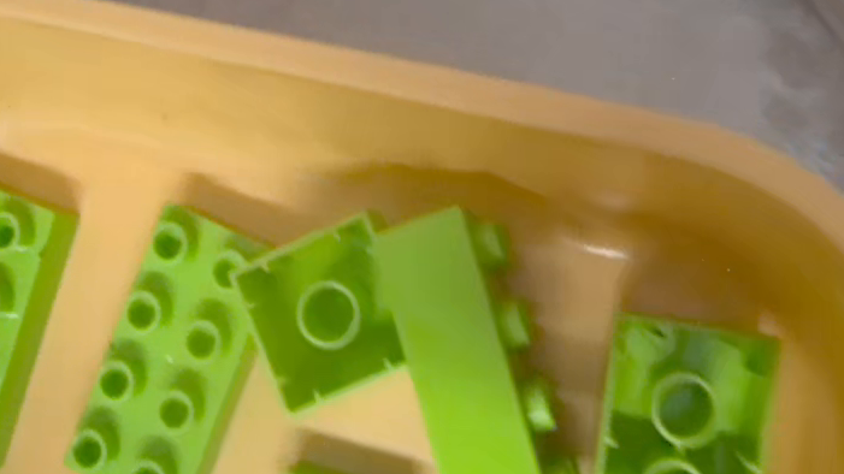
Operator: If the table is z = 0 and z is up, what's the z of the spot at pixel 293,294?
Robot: About 2.3 centimeters
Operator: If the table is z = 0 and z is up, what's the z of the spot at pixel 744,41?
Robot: About 0.0 centimeters
